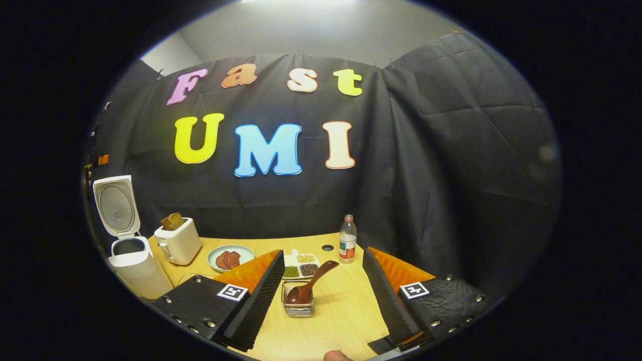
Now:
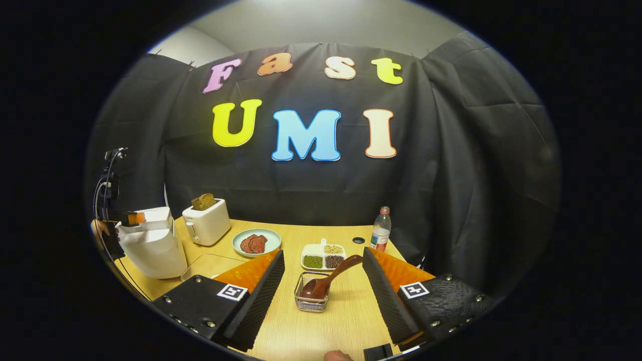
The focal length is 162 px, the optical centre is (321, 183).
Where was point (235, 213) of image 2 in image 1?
[204, 231]
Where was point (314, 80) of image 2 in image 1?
[277, 93]
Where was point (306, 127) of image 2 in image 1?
[267, 142]
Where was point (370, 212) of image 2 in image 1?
[333, 221]
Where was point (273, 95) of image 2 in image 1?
[235, 108]
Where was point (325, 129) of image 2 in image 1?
[286, 143]
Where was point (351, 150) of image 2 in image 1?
[311, 162]
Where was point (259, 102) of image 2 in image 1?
[221, 116]
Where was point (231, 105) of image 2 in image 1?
[194, 119]
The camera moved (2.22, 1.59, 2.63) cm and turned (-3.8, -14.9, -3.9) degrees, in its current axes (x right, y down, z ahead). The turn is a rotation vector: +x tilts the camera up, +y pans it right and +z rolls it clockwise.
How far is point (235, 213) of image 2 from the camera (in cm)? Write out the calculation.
In image 1: (204, 231)
Lens distortion: too large to triangulate
Estimated depth ≈ 82.3 cm
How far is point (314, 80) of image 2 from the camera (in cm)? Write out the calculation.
In image 1: (277, 93)
Lens distortion: too large to triangulate
Estimated depth ≈ 72.7 cm
